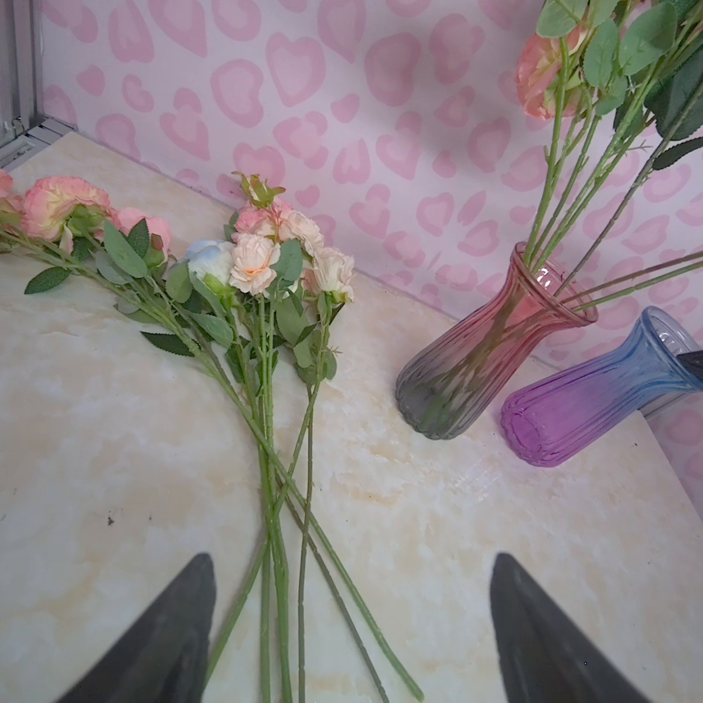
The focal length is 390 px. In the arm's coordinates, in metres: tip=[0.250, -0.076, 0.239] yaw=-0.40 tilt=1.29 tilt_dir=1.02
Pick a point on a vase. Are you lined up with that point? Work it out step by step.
Vase: at (456, 374)
Where the gripper would land if lowered vertically: (163, 700)
Error right in the image ≈ 0.208 m
Error up in the image ≈ 0.256 m
Image right, in the arm's axes = (cos(yaw), sin(yaw)) = (cos(-0.40), sin(-0.40)) = (0.921, -0.389)
Image up, in the arm's axes = (-sin(yaw), cos(yaw)) = (0.389, 0.921)
Move = error right × image right + error up × image up = 0.208 × (0.921, -0.389) + 0.256 × (0.389, 0.921) = (0.291, 0.155) m
New position = tip + move = (0.250, -0.076) + (0.291, 0.155) = (0.541, 0.079) m
Distance to move = √(0.291² + 0.155²) = 0.330 m
Lined up (within 0.02 m)? 0.330 ≥ 0.02, so no
